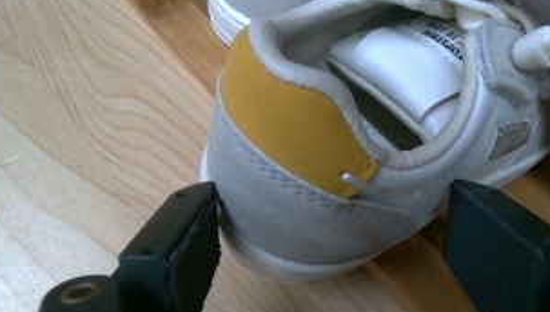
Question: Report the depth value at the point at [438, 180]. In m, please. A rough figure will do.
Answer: 0.09 metres.

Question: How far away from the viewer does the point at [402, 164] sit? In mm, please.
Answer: 78 millimetres.

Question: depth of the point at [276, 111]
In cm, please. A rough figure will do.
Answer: 8 centimetres.

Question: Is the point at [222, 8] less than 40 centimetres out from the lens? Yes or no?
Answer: Yes.

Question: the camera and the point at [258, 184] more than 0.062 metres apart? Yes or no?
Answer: Yes.

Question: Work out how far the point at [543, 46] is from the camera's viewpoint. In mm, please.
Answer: 80 millimetres.

